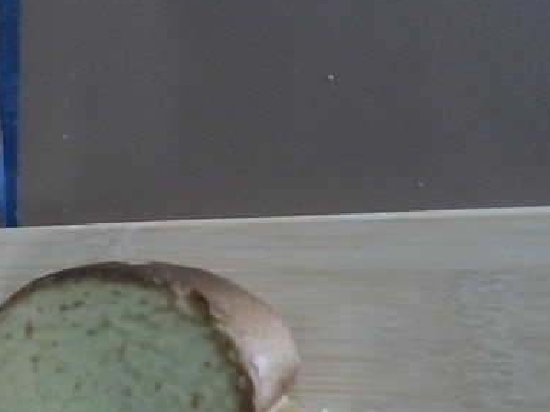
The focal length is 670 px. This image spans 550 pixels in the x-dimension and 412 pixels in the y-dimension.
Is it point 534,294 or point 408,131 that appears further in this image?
point 408,131

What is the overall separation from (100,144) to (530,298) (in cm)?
14.4

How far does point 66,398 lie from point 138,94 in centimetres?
11.3

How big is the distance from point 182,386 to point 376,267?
2.95 inches

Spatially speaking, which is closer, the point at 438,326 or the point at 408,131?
the point at 438,326

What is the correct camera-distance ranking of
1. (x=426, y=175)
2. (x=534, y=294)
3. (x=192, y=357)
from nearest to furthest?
(x=192, y=357)
(x=534, y=294)
(x=426, y=175)

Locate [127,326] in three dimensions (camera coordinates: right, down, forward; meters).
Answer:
(-0.034, 0.028, 0.150)

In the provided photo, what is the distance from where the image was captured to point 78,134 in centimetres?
23.0

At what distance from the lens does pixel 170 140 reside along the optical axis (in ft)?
0.740

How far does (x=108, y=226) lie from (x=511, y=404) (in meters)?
0.129

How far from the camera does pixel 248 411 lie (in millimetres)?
144

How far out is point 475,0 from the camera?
21.4 centimetres

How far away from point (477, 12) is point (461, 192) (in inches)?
2.19

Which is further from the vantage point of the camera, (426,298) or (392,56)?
(392,56)

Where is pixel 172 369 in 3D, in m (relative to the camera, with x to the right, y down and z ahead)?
(-0.023, 0.037, 0.148)

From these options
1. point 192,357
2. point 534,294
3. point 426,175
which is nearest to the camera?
point 192,357

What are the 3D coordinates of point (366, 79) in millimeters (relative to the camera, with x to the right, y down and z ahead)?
(29, -40, 217)

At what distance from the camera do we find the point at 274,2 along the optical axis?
0.730 ft

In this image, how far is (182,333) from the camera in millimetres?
147

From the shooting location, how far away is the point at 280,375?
0.521 feet

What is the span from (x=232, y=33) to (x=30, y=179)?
0.088 meters

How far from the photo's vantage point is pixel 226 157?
22.2cm

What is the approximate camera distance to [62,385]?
15.3cm
